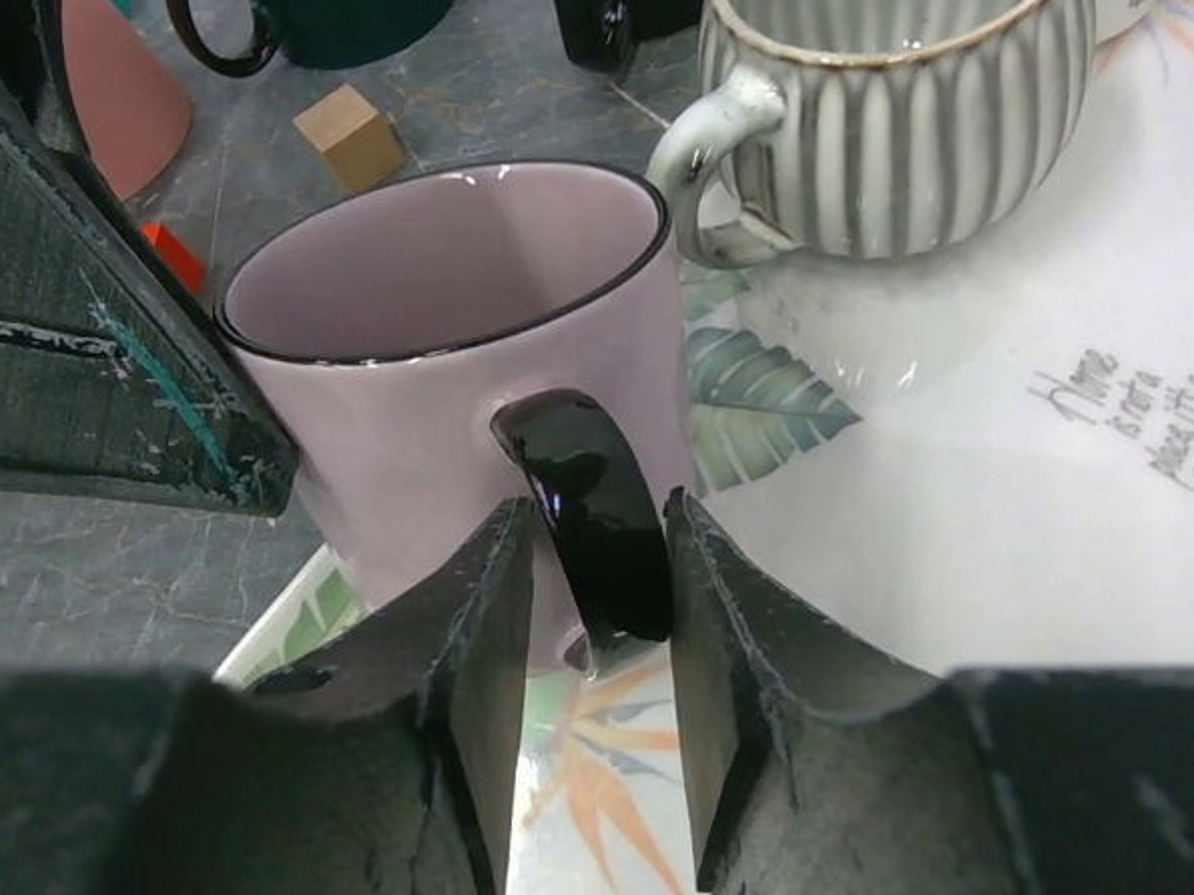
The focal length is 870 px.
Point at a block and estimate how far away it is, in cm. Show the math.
Location: (352, 131)
Edge pixels: (325, 161), (383, 115)
Size in the image = √((383 − 325)² + (161 − 115)²) = 74 px
Physical size ≈ 2.6 cm
Depth = focal length × physical size ÷ size in the image = 870 × 2.6 ÷ 74 = 30.6 cm
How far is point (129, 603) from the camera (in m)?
0.26
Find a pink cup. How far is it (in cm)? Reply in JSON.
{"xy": [111, 75], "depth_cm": 32.7}
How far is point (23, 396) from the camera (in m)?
0.13
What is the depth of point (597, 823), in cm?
20.0
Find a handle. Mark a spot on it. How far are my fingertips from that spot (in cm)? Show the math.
Where the fingertips would meet: pixel (598, 514), depth ≈ 15.0 cm
Handle: pixel (590, 506), depth ≈ 12.9 cm
Ahead = object depth − fingertip depth = 12.9 − 15.0 = -2.1 cm
Right of the fingertips ≈ -0.1 cm
Down from the fingertips ≈ -0.3 cm
Total distance = √(ahead² + right² + down²) = √((-2.1)² + (-0.1)² + (-0.3)²) = 2.1 cm
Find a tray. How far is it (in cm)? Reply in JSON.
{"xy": [1068, 536], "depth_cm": 20.8}
